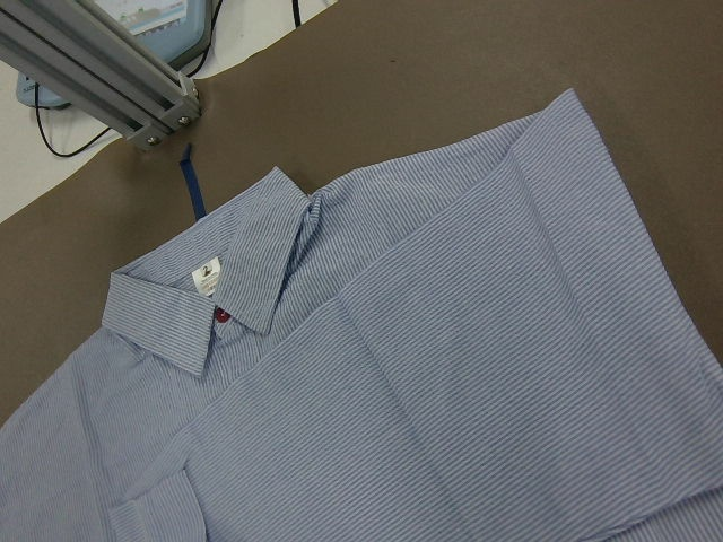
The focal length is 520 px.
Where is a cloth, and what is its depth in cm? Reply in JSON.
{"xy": [508, 377], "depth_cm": 29.4}
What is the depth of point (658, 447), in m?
0.255
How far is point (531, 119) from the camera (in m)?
0.330
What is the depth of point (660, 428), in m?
0.256
